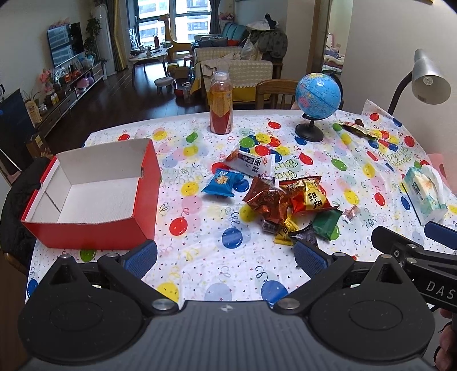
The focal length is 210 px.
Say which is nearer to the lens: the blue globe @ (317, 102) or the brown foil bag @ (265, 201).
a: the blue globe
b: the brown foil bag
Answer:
b
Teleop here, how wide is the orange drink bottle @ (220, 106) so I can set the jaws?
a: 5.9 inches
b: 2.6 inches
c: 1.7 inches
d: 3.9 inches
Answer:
b
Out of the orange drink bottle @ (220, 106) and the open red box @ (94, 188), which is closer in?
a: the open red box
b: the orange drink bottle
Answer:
a
